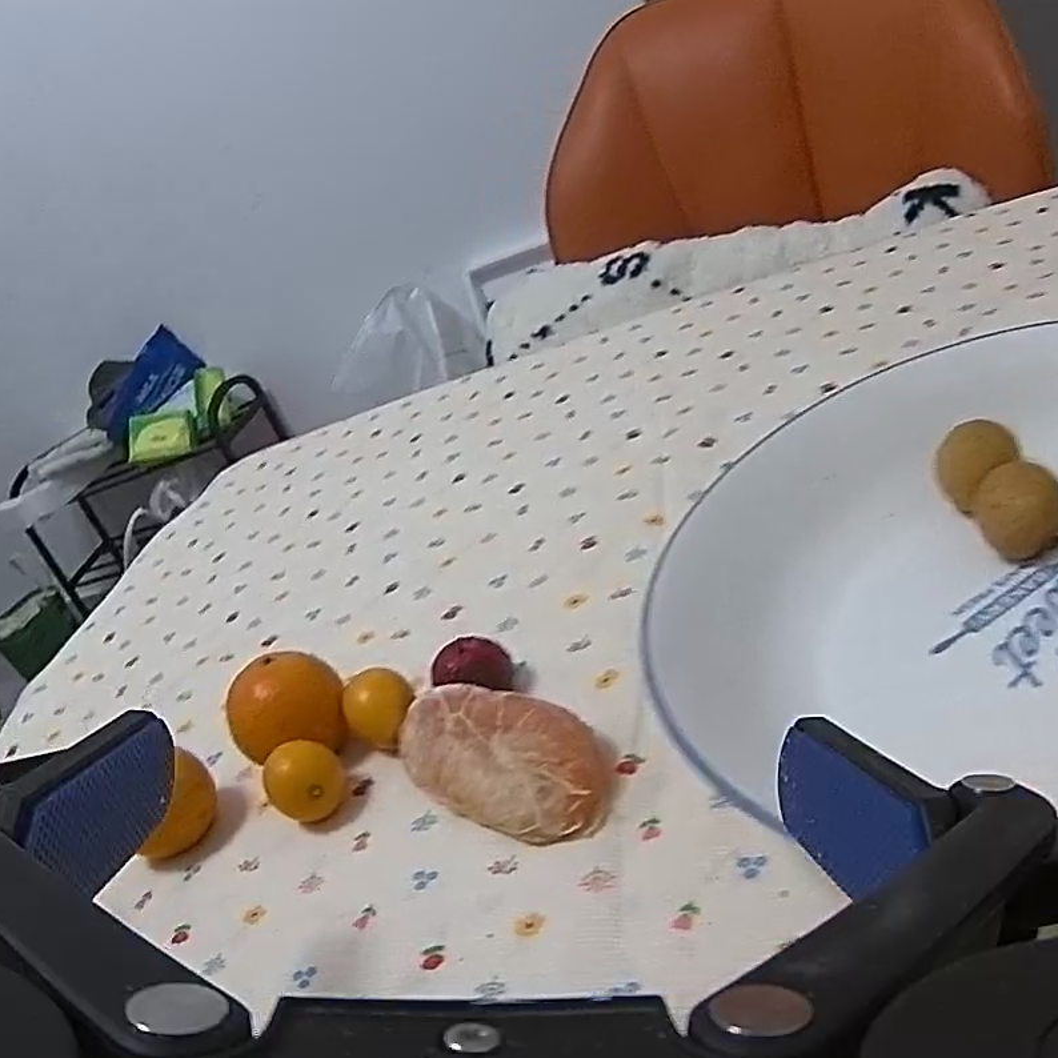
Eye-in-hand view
**Hit the plate at (x=824, y=576) from its left side, as seen in the image: would it move toward the picture's middle?
A. no B. yes**
A

**To bring the peeled segment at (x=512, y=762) into the middle of the view after focusing on the small orange at (x=305, y=781), should I tell the operator to pan right or left?
A. right B. left**
A

**If the arm swaps the places of the small orange at (x=305, y=781) and the peeled segment, which way does the peeled segment travel in the image, right or left?
A. left B. right**
A

**Rotate the picture 90 degrees clockwise: which edge, bottom or top, is the plate at (x=824, y=576) now closer to?
A. top B. bottom**
B

